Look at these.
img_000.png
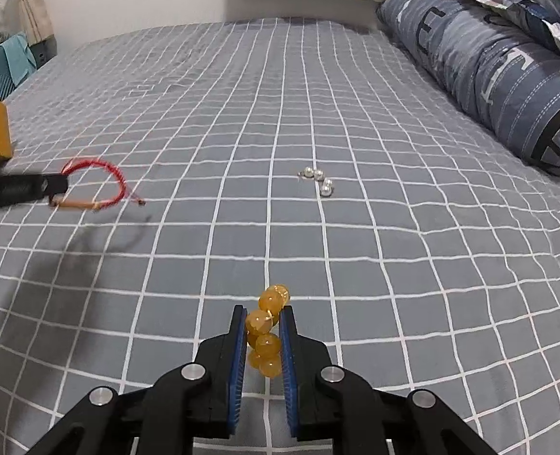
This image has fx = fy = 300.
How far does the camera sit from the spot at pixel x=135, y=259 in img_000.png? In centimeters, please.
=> 23.5 centimeters
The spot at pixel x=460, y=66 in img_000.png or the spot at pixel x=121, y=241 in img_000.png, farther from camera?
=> The spot at pixel x=460, y=66 in img_000.png
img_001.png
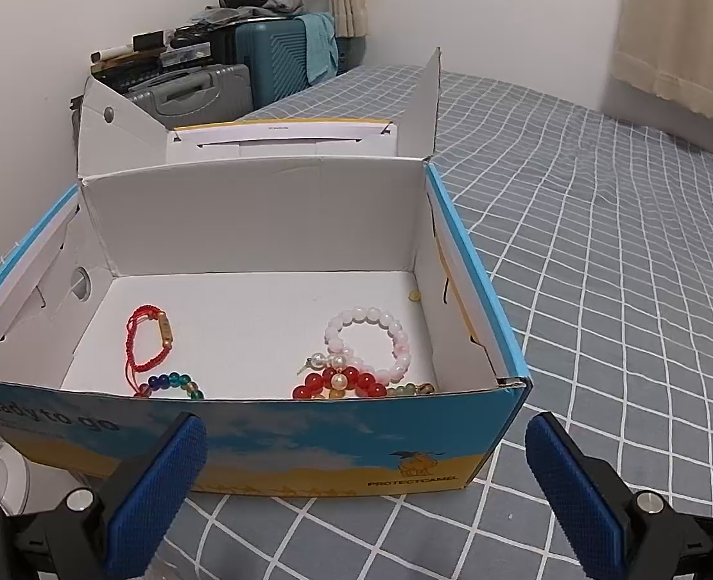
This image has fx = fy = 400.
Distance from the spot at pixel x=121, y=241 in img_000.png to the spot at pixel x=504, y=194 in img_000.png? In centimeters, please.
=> 45.2 centimeters
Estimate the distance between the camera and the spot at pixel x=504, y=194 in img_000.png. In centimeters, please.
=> 31.0 centimeters
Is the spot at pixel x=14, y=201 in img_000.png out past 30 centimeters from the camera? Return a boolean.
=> False
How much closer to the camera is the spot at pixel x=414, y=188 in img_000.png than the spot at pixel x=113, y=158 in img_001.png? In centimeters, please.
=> 5.2 centimeters
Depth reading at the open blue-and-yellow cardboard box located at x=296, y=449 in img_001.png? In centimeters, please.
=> 17.3 centimeters
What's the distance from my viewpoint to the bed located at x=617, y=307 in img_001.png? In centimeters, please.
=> 35.9 centimeters
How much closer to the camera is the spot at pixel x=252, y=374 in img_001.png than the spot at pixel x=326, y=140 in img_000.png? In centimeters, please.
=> 9.9 centimeters
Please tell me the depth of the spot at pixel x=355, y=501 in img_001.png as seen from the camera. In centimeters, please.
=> 21.9 centimeters
